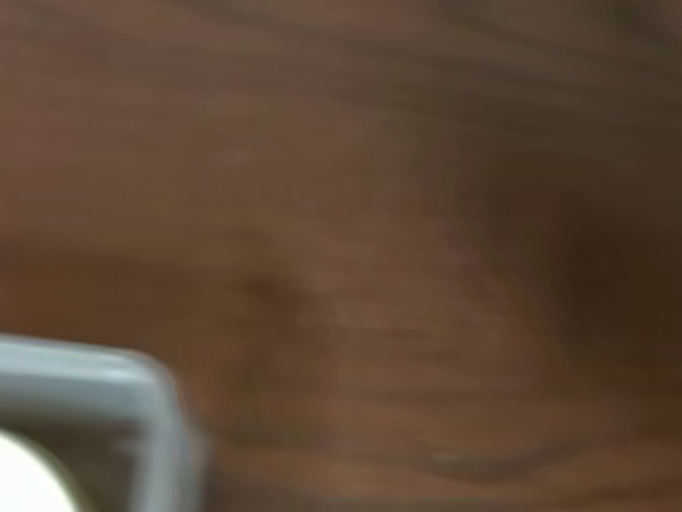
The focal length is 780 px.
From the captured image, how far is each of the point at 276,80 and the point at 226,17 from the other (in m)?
0.044

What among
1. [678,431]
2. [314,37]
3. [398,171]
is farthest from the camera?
[314,37]

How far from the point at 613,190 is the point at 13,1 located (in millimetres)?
314

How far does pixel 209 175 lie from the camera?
38.9 cm

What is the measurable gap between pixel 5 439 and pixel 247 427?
98mm

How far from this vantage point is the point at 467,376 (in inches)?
13.60

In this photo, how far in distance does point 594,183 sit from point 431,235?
0.086 meters

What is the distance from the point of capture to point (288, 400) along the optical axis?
0.349m

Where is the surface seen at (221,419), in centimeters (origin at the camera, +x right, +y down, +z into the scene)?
(-5.1, 7.2, 34.8)

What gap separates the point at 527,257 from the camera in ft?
1.191

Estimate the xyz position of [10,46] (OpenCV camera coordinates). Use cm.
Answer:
(-15.8, -10.1, 41.9)

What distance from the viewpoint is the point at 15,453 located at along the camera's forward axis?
0.912 ft

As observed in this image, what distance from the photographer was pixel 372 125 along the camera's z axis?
0.392 metres

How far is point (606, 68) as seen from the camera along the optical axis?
0.395m

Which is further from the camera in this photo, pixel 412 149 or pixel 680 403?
pixel 412 149

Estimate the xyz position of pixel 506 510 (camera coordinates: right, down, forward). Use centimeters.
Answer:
(7.2, 11.1, 32.4)

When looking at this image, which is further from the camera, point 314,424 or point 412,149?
point 412,149

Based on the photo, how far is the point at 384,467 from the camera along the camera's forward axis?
335 mm

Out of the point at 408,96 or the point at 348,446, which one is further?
the point at 408,96

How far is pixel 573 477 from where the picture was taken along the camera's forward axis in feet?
1.069

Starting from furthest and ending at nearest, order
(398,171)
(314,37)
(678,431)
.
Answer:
(314,37) > (398,171) > (678,431)

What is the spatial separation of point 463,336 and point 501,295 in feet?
0.089
